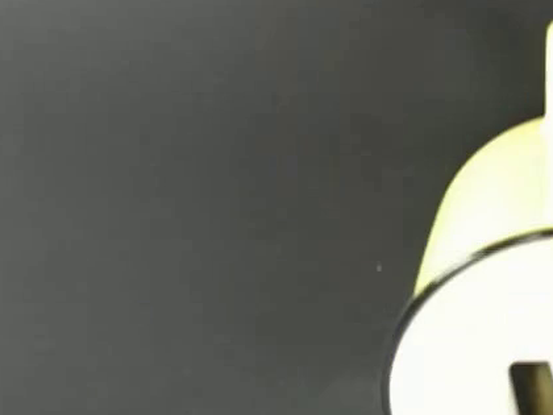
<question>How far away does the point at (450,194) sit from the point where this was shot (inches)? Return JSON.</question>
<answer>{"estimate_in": 11.2}</answer>
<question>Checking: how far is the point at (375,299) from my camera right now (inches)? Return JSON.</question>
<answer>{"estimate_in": 12.7}</answer>
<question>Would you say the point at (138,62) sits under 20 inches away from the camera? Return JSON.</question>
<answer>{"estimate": true}</answer>
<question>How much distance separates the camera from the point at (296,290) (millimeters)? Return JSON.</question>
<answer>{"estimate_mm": 329}</answer>
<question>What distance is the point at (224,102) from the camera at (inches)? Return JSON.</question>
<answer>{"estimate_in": 12.0}</answer>
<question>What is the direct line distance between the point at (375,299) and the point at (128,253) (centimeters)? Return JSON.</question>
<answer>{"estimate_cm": 8.5}</answer>
